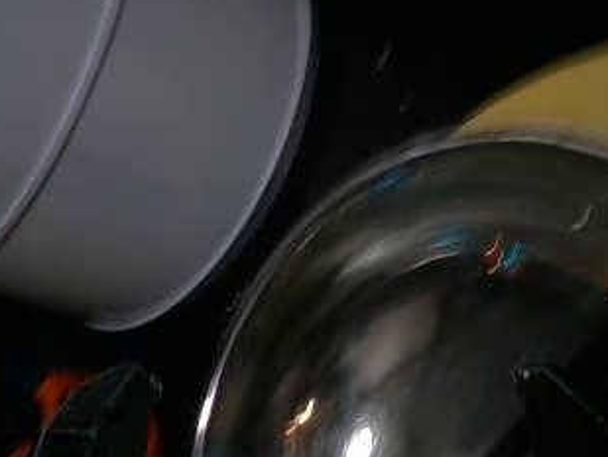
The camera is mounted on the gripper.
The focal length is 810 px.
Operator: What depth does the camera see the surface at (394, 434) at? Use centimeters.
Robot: Approx. 21 centimeters
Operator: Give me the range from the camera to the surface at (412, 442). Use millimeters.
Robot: Approx. 204 millimeters
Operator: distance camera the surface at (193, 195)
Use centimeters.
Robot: Approx. 36 centimeters
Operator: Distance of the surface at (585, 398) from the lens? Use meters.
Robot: Approx. 0.09 meters
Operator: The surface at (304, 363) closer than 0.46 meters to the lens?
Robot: Yes
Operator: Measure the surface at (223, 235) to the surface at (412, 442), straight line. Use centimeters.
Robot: Approx. 20 centimeters
